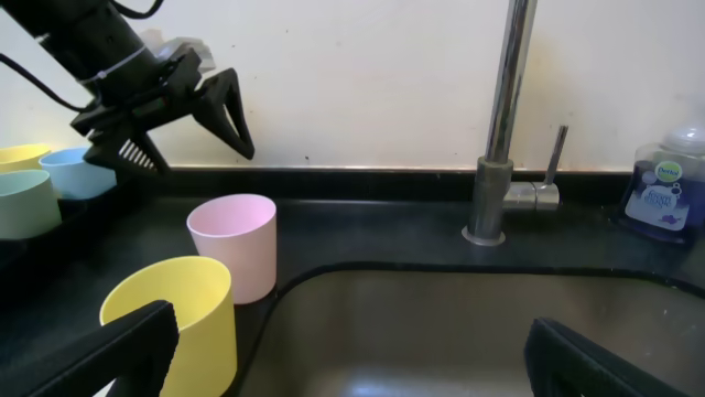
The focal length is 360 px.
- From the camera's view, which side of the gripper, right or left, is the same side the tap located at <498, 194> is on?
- right
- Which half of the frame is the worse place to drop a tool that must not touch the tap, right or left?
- right
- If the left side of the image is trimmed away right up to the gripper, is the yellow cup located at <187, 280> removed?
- yes
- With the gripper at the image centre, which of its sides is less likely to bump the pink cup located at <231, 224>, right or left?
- right
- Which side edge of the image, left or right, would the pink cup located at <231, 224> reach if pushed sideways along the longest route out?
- right
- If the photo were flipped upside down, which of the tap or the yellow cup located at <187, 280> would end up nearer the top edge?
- the yellow cup
